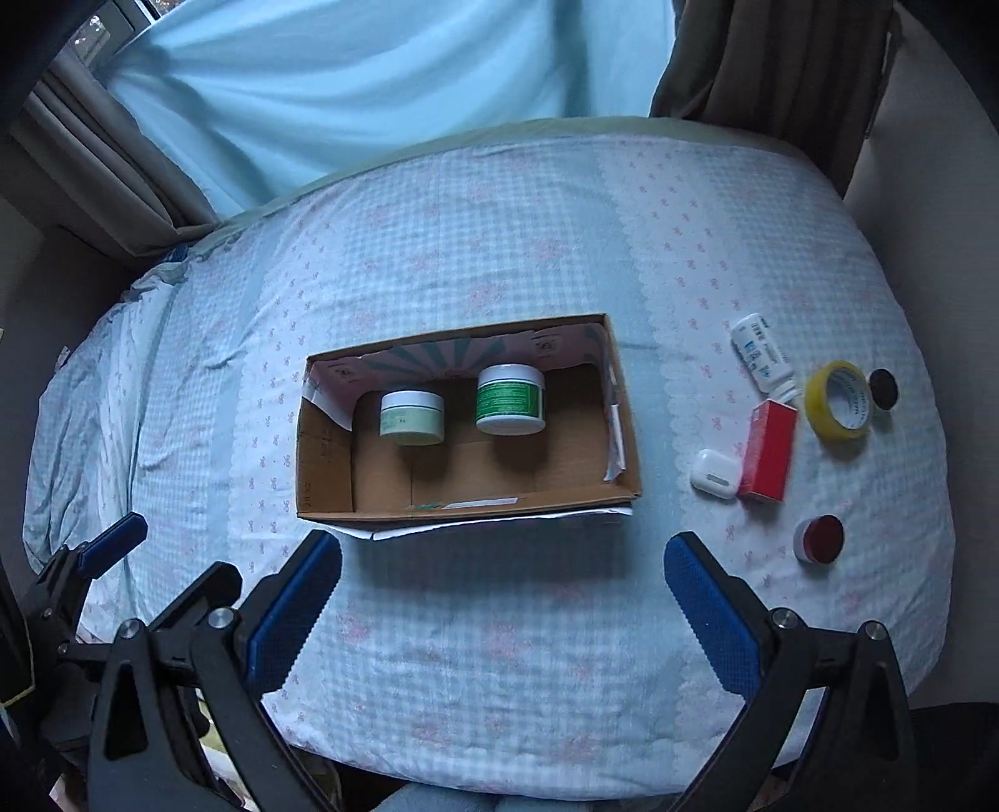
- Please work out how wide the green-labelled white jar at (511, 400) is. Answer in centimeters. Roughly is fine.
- 6 cm
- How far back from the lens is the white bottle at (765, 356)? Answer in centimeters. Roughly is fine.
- 34 cm
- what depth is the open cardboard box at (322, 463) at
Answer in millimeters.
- 374 mm
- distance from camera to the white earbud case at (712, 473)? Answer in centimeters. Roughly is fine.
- 34 cm
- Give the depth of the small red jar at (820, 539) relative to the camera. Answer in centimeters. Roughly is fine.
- 28 cm
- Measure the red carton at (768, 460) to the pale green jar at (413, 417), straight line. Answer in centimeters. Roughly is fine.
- 36 cm
